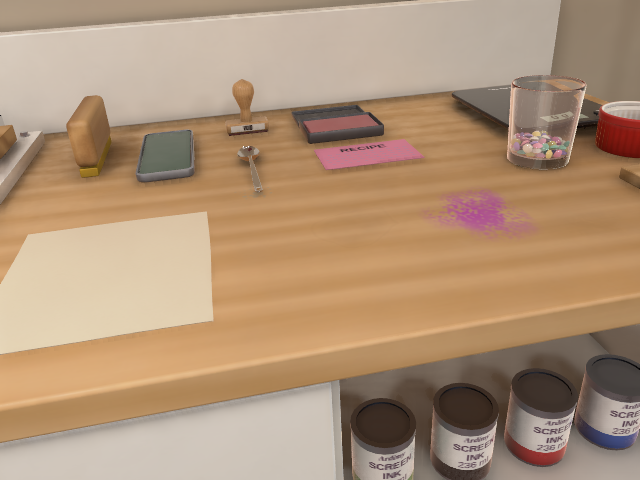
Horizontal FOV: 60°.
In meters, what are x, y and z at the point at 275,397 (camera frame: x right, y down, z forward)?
(-0.032, 0.114, 0.406)

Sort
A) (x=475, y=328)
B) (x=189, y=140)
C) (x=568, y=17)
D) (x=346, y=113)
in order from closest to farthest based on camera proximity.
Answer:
(x=475, y=328) → (x=189, y=140) → (x=346, y=113) → (x=568, y=17)

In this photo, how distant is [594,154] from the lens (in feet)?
2.253

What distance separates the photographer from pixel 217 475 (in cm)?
43.0

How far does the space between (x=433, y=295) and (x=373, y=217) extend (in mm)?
147

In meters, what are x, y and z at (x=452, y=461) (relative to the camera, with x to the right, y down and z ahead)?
(0.169, 0.283, 0.715)

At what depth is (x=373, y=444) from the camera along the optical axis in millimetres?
668

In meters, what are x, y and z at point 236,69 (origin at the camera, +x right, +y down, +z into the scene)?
(-0.133, -0.272, 0.893)

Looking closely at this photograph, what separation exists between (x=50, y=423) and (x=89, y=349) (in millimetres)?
55

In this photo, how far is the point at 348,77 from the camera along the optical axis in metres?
0.936

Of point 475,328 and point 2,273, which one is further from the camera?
point 2,273

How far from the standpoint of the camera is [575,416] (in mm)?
804

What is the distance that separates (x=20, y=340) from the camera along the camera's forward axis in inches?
16.23

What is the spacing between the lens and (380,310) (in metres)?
0.424

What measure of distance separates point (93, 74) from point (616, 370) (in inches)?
34.17

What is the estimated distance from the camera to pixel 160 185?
668 mm

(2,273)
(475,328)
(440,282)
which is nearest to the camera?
(475,328)

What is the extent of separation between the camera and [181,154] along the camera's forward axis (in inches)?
28.74

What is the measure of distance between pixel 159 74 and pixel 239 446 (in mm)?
641

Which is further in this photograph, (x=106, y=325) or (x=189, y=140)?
(x=189, y=140)

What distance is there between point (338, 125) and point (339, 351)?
0.473 meters

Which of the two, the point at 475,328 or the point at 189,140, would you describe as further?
the point at 189,140

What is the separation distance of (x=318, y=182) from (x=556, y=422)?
426 millimetres
